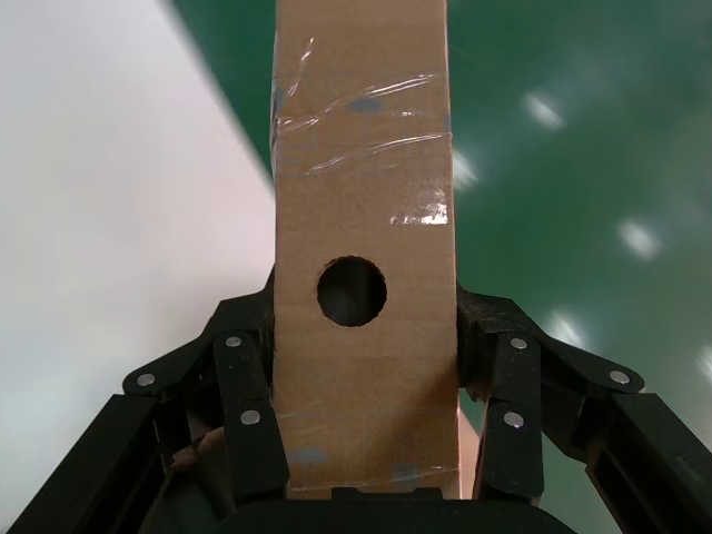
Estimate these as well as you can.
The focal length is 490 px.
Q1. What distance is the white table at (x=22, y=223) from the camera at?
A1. The camera is 0.519 m from the white table at (x=22, y=223).

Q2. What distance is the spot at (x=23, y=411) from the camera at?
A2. The camera is 0.479 m from the spot at (x=23, y=411).

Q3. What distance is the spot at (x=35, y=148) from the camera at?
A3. The camera is 0.543 m from the spot at (x=35, y=148).

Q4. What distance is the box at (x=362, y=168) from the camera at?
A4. The camera is 0.142 m from the box at (x=362, y=168).

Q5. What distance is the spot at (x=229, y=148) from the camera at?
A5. The camera is 0.653 m from the spot at (x=229, y=148).

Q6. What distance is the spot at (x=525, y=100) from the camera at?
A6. The camera is 0.835 m from the spot at (x=525, y=100).

